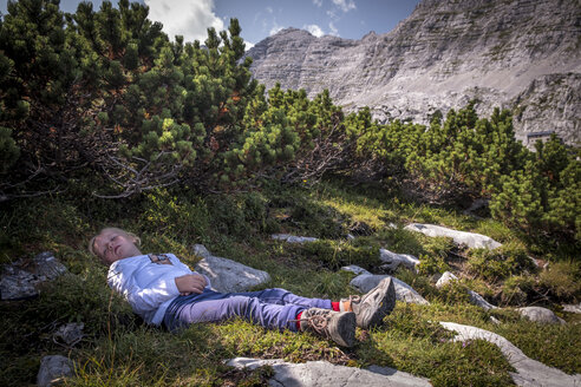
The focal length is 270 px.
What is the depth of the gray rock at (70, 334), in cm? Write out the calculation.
Edges: (52, 334), (84, 334)
Real span ≈ 27.5 cm
Span in pixels = 84 − 52 = 32 px
Distance from the camera = focal length × real span / span in pixels = 270 × 27.5 / 32 = 232.0 cm
